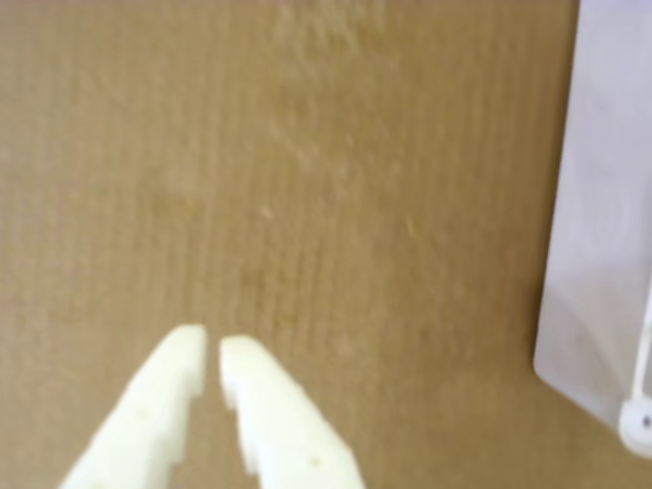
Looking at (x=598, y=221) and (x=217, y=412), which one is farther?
(x=217, y=412)

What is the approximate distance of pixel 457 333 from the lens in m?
0.221

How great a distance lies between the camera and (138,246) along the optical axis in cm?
21.8

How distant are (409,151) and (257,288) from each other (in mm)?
52

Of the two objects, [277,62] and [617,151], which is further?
[277,62]

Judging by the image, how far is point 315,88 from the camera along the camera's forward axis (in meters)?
0.212

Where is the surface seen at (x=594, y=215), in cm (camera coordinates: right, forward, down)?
(5.8, 19.1, -0.4)

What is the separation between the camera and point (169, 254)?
0.218m

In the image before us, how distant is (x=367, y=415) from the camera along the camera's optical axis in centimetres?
22.4

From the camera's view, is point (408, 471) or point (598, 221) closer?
point (598, 221)

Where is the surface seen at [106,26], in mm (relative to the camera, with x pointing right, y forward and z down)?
(-54, 210, -50)

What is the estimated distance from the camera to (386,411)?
22.4 centimetres

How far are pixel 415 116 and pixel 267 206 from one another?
43mm

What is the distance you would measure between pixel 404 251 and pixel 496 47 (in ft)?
0.181

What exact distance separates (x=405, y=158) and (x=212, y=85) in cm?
5.1

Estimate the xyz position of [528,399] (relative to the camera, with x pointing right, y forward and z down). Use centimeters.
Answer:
(5.1, 22.5, 4.4)

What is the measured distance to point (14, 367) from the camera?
0.221 m

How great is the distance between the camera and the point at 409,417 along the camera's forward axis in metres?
0.224

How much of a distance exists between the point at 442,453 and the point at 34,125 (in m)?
0.133

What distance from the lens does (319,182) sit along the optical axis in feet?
0.706

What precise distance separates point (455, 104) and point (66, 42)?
9.6 cm
